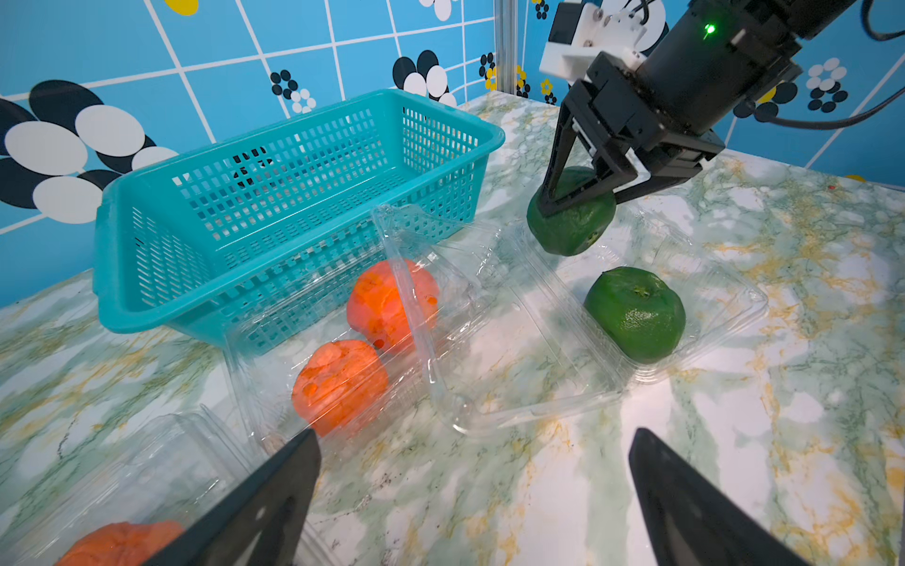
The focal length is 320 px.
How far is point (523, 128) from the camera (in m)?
0.604
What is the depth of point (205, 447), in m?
0.246
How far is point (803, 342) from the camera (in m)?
0.262
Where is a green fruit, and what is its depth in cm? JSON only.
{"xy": [633, 305], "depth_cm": 24.3}
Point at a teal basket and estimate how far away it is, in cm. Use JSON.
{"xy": [224, 228], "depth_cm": 40.6}
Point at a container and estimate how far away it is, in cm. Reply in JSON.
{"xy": [724, 301], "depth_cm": 29.8}
